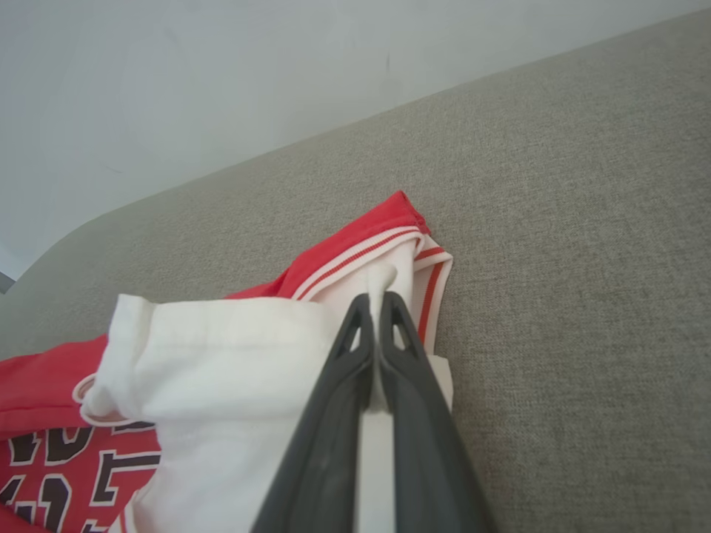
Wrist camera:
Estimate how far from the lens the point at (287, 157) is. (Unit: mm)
~363 mm
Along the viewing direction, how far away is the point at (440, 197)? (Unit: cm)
~20.9 cm
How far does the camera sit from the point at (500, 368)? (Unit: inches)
~5.1 in
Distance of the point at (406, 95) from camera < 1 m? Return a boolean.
true
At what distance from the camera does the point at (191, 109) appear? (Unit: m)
~0.583 m
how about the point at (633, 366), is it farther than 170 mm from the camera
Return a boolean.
false
